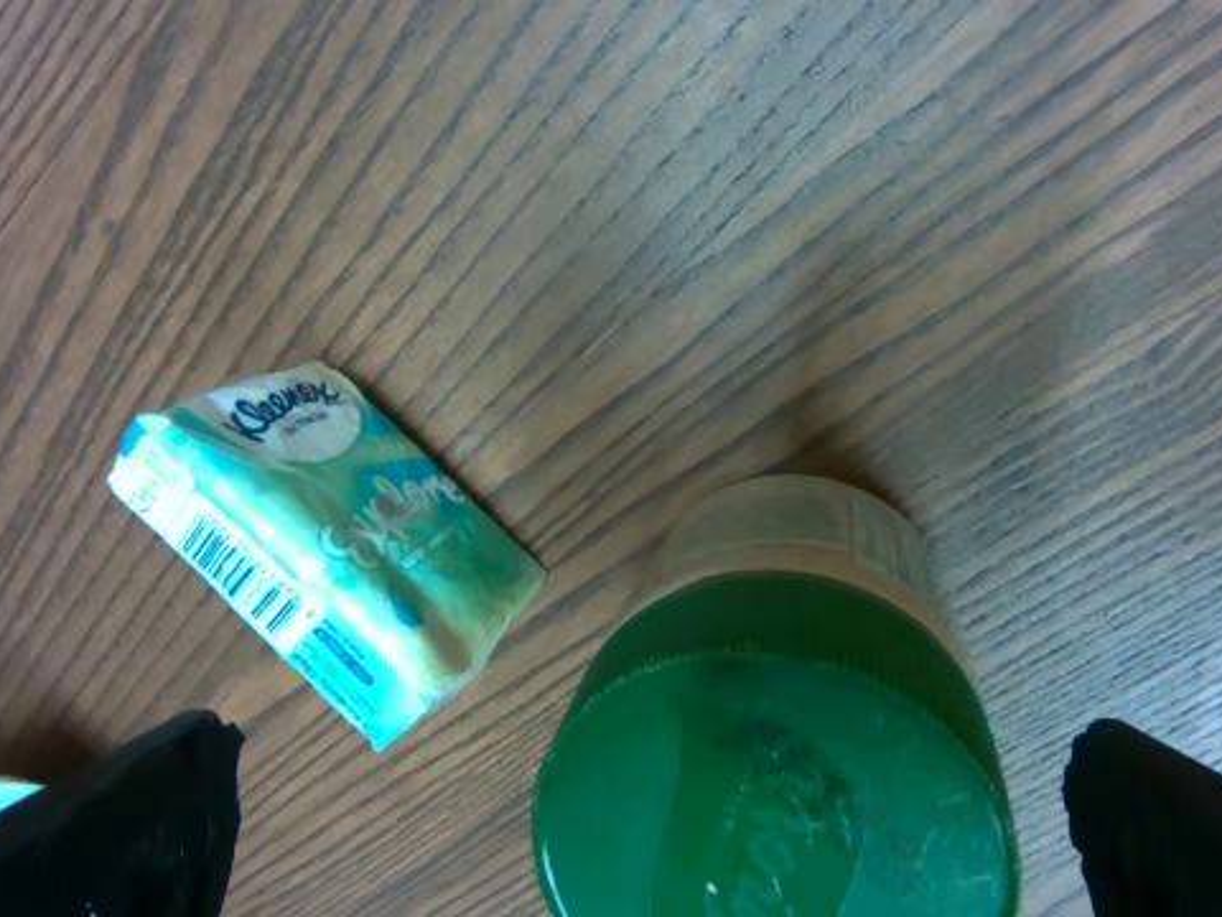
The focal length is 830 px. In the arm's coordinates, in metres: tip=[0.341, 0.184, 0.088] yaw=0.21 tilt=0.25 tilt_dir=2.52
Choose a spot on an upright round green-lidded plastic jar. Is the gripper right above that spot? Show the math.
Upright round green-lidded plastic jar: pixel (765, 767)
Where the gripper would land: (686, 712)
Gap right in the image ~ 0.010 m
Gap up in the image ~ -0.006 m
Image right, in the arm's axes = (cos(yaw), sin(yaw)) = (cos(0.21), sin(0.21)) = (0.978, 0.208)
Image up, in the arm's axes = (-sin(yaw), cos(yaw)) = (-0.208, 0.978)
Move = gap right * image right + gap up * image up = 0.010 * (0.978, 0.208) + (-0.006) * (-0.208, 0.978) = (0.011, -0.004) m
New position = tip + move = (0.341, 0.184) + (0.011, -0.004) = (0.352, 0.180) m
Distance to move = sqrt(0.011**2 + (-0.004)**2) = 0.012 m
Lined up (within 0.02 m)? 0.012 < 0.02, so yes
